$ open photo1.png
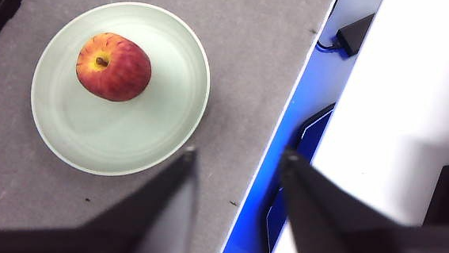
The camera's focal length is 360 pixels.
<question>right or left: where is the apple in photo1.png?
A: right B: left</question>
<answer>B</answer>
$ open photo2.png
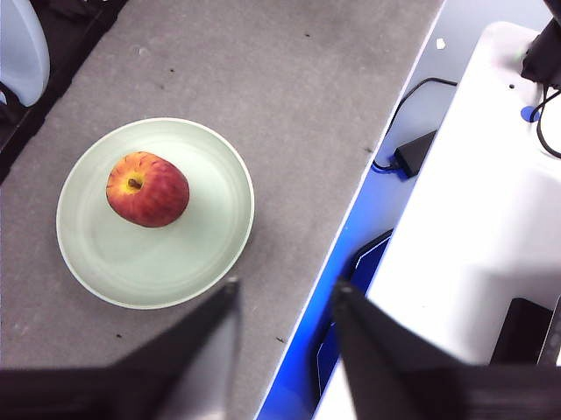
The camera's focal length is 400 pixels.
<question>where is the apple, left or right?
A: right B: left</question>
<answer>B</answer>
